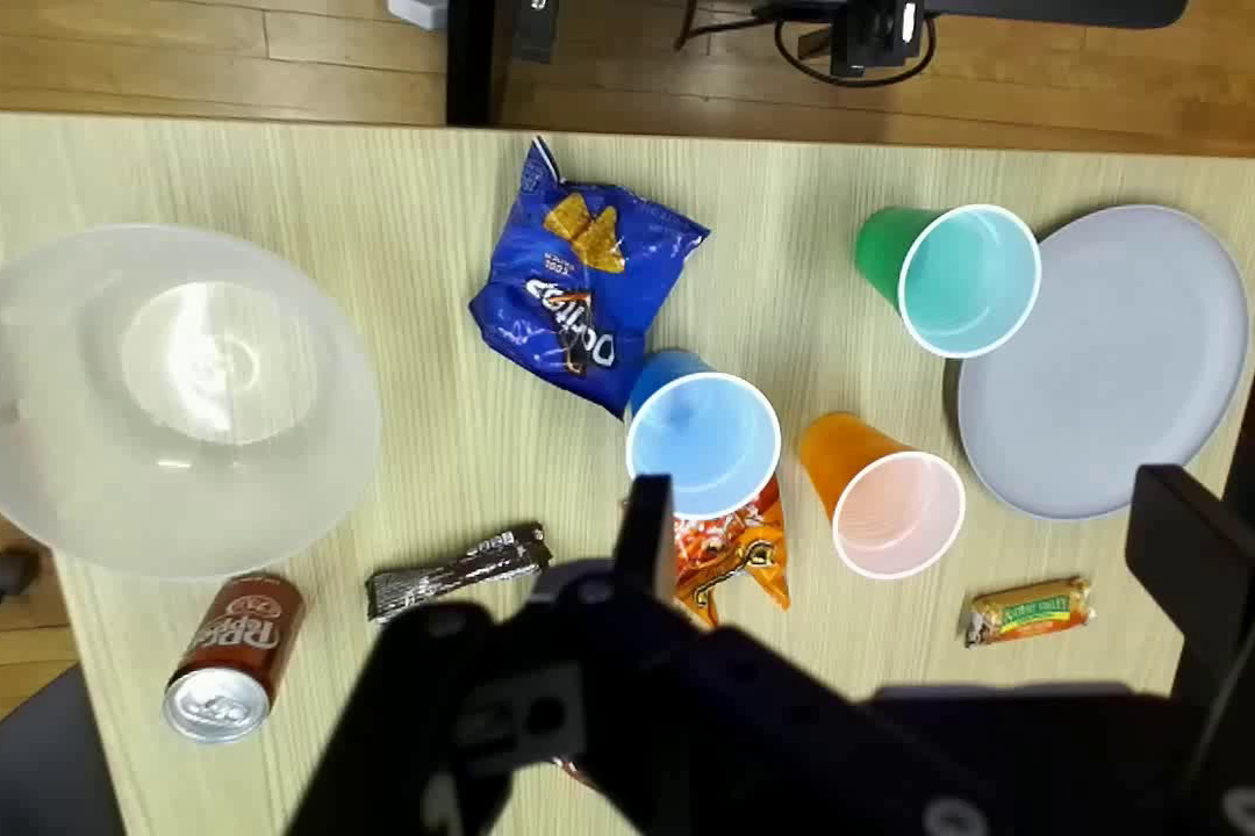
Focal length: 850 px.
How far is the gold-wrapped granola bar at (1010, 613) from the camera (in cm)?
79.6
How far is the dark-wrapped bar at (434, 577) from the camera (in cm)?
56.7
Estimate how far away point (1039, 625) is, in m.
0.762
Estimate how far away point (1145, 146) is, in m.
1.493
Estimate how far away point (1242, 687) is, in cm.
8.7
